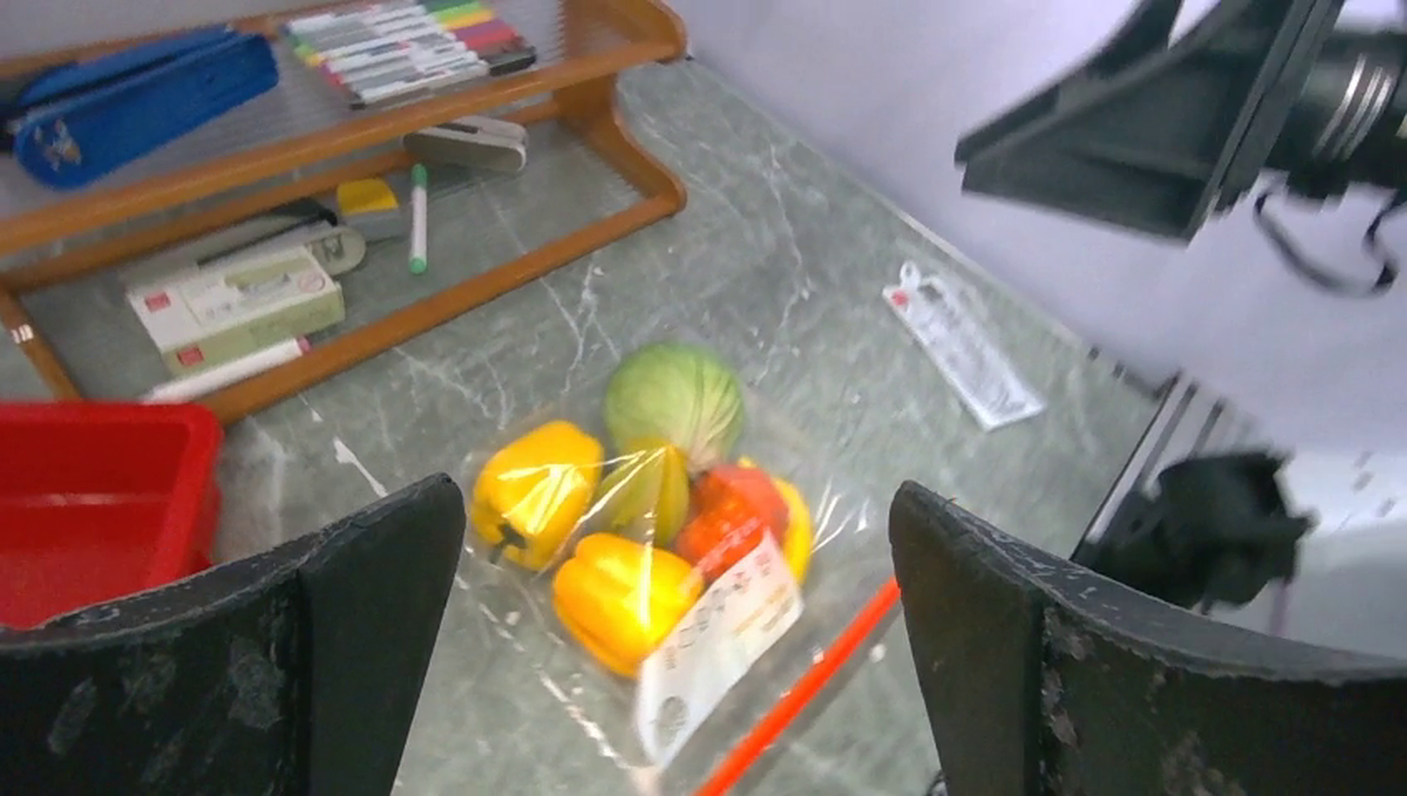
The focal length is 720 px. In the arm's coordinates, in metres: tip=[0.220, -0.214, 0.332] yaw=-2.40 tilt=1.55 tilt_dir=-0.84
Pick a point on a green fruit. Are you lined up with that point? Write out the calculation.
Green fruit: at (671, 390)
Spot straight below the gripper: (550, 777)
Gap right in the picture ≈ 0.042 m
Gap up in the picture ≈ 0.216 m
Picture right, in the arm's axes = (cos(yaw), sin(yaw)) = (cos(-2.40), sin(-2.40)) = (-0.737, -0.675)
Picture up, in the arm's axes = (-sin(yaw), cos(yaw)) = (0.675, -0.737)
Move = gap right × picture right + gap up × picture up = 0.042 × (-0.737, -0.675) + 0.216 × (0.675, -0.737) = (0.115, -0.188) m
Goal = tip + move = (0.220, -0.214) + (0.115, -0.188) = (0.335, -0.402) m
Length of the move = √(0.115² + (-0.188)²) = 0.220 m
Lined up (within 0.02 m)? 0.220 ≥ 0.02, so no
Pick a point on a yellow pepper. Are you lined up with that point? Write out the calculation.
Yellow pepper: at (628, 587)
Spot straight below the gripper: (550, 777)
Gap right in the picture ≈ 0.025 m
Gap up in the picture ≈ 0.085 m
Picture right, in the arm's axes = (cos(yaw), sin(yaw)) = (cos(-2.40), sin(-2.40)) = (-0.737, -0.675)
Picture up, in the arm's axes = (-sin(yaw), cos(yaw)) = (0.675, -0.737)
Move = gap right × picture right + gap up × picture up = 0.025 × (-0.737, -0.675) + 0.085 × (0.675, -0.737) = (0.039, -0.080) m
Goal = tip + move = (0.220, -0.214) + (0.039, -0.080) = (0.259, -0.294) m
Length of the move = √(0.039² + (-0.080)²) = 0.089 m
Lined up (within 0.02 m)? 0.089 ≥ 0.02, so no
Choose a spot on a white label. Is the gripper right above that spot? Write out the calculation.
White label: at (745, 612)
Spot straight below the gripper: (550, 777)
Gap right in the picture ≈ 0.098 m
Gap up in the picture ≈ 0.084 m
Picture right, in the arm's axes = (cos(yaw), sin(yaw)) = (cos(-2.40), sin(-2.40)) = (-0.737, -0.675)
Picture up, in the arm's axes = (-sin(yaw), cos(yaw)) = (0.675, -0.737)
Move = gap right × picture right + gap up × picture up = 0.098 × (-0.737, -0.675) + 0.084 × (0.675, -0.737) = (-0.016, -0.128) m
Goal = tip + move = (0.220, -0.214) + (-0.016, -0.128) = (0.204, -0.342) m
Length of the move = √((-0.016)² + (-0.128)²) = 0.129 m
Lined up (within 0.02 m)? 0.129 ≥ 0.02, so no
